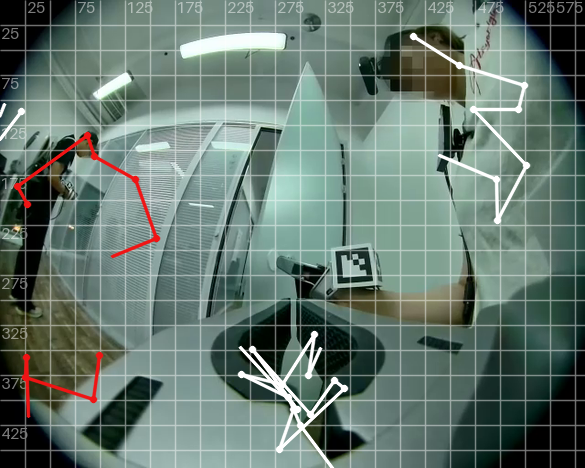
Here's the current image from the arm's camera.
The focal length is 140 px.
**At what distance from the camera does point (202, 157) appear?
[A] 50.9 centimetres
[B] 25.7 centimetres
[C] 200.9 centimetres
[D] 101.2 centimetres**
[D] 101.2 centimetres

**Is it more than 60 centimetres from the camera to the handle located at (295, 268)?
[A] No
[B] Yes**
[A] No

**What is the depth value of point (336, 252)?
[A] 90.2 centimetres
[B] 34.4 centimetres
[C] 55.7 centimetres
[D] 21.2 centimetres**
[D] 21.2 centimetres

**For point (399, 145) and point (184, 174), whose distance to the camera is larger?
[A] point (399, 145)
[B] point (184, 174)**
[B] point (184, 174)

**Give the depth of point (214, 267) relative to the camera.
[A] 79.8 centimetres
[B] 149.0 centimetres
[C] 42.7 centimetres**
[A] 79.8 centimetres

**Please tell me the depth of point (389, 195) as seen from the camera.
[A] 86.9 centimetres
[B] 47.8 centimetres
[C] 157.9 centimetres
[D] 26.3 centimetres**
[A] 86.9 centimetres

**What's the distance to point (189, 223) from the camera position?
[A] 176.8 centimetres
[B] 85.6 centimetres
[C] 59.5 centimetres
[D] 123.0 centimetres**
[B] 85.6 centimetres

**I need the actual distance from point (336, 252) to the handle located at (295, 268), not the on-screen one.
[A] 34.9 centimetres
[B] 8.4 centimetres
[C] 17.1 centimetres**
[B] 8.4 centimetres

